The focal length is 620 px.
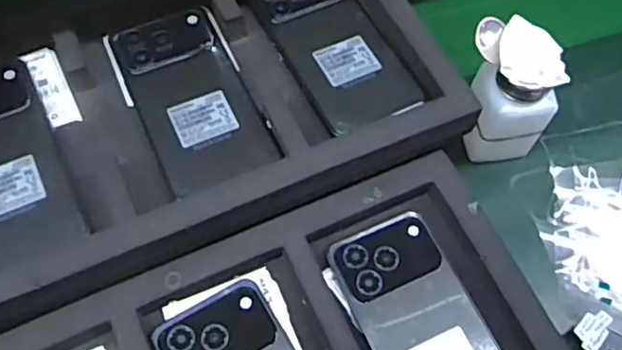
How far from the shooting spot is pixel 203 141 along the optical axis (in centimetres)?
42.0

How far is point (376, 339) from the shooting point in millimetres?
399

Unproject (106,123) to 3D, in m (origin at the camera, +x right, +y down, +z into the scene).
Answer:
(-0.142, -0.036, 0.438)

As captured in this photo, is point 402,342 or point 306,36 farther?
point 306,36

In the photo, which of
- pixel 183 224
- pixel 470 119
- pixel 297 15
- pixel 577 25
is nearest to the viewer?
pixel 183 224

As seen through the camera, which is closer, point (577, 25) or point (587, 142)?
point (587, 142)

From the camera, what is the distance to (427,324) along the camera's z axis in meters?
0.401

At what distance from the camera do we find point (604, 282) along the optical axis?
0.469 m

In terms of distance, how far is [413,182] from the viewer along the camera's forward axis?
1.447ft

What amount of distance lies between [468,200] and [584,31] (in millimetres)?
263

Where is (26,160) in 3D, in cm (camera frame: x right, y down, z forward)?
(-18.7, -1.0, 41.6)

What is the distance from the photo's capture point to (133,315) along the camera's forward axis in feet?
1.277

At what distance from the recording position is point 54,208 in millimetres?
399

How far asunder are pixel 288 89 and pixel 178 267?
0.146 meters

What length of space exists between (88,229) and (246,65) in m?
0.162

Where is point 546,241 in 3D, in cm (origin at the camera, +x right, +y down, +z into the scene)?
(18.8, 5.3, 48.4)

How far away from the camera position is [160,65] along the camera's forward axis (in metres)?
0.454

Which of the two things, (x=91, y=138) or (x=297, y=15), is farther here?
(x=297, y=15)

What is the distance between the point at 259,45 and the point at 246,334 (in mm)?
214

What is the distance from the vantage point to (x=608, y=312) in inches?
18.09

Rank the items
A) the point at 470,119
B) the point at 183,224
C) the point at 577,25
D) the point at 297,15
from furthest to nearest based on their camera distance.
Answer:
the point at 577,25
the point at 297,15
the point at 470,119
the point at 183,224

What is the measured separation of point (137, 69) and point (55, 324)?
0.184 m

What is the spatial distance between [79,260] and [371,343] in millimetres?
187
